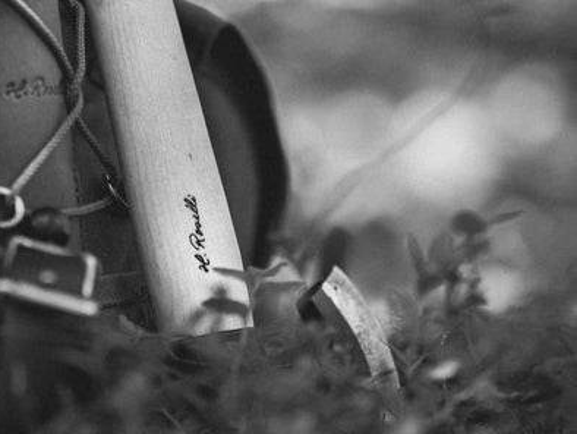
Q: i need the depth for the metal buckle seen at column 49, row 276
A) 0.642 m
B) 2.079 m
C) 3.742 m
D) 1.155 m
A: A
